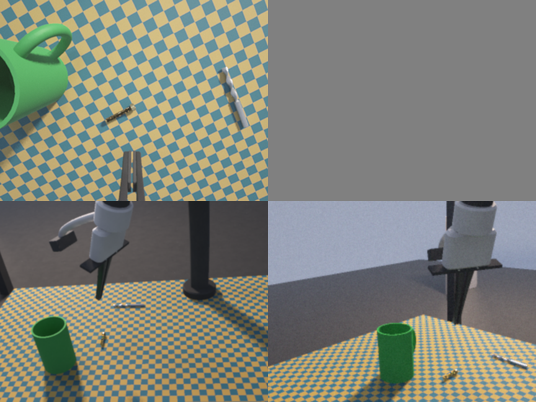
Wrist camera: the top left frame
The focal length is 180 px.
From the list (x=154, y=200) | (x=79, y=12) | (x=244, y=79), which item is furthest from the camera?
(x=154, y=200)

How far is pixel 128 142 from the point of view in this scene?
0.775 ft

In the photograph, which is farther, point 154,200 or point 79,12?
point 154,200

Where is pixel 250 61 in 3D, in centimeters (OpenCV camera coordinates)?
(14.2, -4.8, 22.1)

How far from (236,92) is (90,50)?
0.616ft

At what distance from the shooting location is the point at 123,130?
0.233 meters

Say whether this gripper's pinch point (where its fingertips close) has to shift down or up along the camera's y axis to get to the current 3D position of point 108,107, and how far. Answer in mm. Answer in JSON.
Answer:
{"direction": "up", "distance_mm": 28}

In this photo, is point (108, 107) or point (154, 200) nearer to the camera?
point (108, 107)

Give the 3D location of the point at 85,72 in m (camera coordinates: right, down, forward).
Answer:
(-0.058, -0.033, 0.218)

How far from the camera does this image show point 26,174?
240 mm

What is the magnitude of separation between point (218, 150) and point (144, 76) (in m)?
0.142

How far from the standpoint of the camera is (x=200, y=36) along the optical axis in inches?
8.43

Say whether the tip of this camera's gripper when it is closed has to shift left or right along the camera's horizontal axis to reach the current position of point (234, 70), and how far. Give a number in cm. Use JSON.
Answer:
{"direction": "right", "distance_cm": 12.5}

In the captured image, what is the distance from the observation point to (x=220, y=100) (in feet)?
0.753

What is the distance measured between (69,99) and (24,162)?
10.6cm

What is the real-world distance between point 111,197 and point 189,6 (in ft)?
0.867

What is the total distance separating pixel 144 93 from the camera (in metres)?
0.225

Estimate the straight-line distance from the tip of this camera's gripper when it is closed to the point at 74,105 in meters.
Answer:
0.131

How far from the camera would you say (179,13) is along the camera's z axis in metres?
0.208

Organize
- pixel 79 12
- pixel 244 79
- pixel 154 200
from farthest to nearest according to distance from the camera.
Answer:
pixel 154 200, pixel 244 79, pixel 79 12

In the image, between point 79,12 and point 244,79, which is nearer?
point 79,12

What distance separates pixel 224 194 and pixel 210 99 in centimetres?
14.1

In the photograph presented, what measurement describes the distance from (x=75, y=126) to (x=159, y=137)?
109 mm

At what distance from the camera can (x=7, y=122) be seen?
0.126 meters

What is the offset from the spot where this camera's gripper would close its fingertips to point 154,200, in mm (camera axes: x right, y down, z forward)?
(30, 104, 134)

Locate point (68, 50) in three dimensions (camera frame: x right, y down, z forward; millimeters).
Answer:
(-77, -59, 212)

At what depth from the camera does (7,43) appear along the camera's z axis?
0.133 meters
